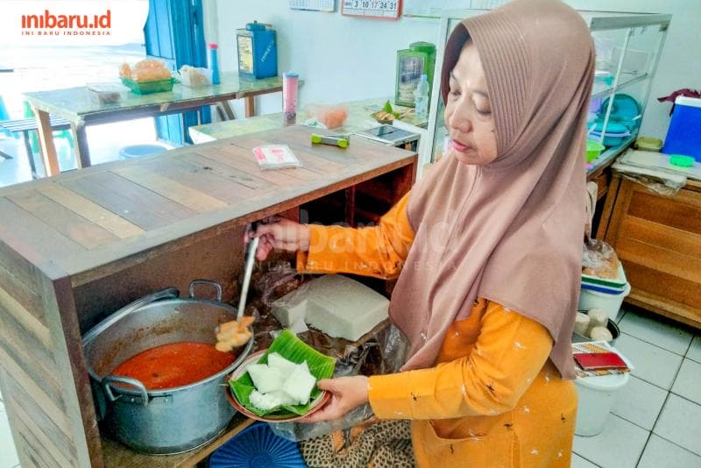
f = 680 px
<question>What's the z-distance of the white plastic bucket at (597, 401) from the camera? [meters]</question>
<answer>1.943</answer>
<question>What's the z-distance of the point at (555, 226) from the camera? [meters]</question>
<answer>1.102</answer>
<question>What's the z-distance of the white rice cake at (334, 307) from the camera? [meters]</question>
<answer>1.459</answer>
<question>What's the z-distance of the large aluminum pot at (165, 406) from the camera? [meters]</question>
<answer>1.104</answer>
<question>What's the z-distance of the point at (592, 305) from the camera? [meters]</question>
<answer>2.155</answer>
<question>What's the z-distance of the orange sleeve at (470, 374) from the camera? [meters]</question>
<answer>1.152</answer>
